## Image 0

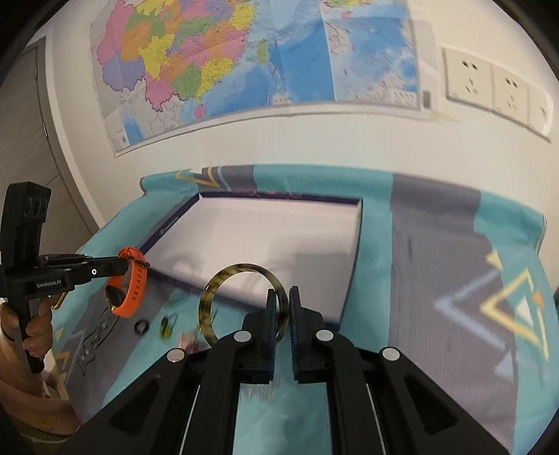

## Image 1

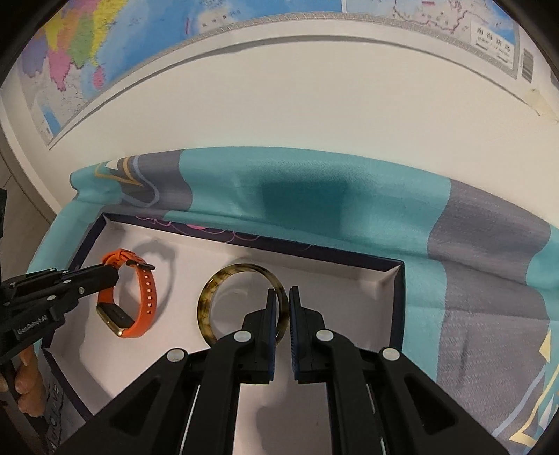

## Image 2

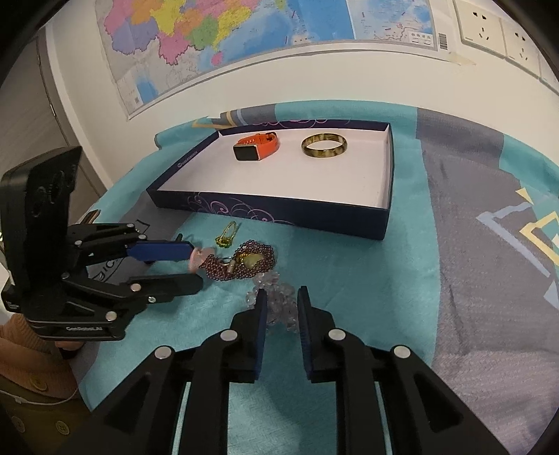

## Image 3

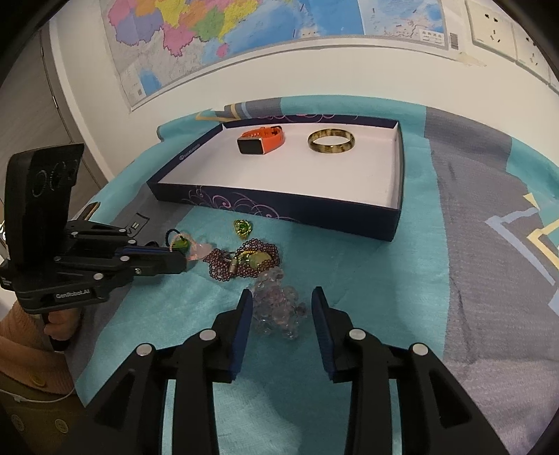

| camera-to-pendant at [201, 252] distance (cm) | 17.2 |
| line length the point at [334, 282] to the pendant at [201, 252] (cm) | 11.0 |
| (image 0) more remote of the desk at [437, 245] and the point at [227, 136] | point at [227, 136] |
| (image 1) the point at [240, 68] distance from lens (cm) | 12.1 |
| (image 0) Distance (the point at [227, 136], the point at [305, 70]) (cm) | 20.5 |
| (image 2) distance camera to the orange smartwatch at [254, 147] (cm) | 26.3 |
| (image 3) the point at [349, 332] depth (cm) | 7.7 |
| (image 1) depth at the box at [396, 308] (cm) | 10.3 |
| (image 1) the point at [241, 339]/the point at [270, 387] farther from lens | point at [270, 387] |
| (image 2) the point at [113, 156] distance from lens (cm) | 81.6 |
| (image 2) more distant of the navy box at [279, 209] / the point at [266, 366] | navy box at [279, 209] |
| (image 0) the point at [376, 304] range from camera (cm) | 19.3 |
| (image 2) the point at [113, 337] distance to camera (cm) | 8.5 |
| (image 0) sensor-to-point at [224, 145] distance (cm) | 40.5 |
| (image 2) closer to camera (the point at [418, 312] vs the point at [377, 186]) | point at [418, 312] |
